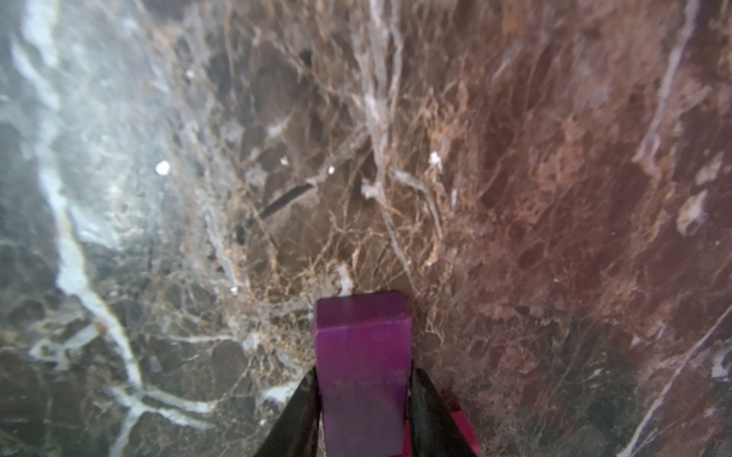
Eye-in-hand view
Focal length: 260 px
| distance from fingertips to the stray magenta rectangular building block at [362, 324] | 3 cm |
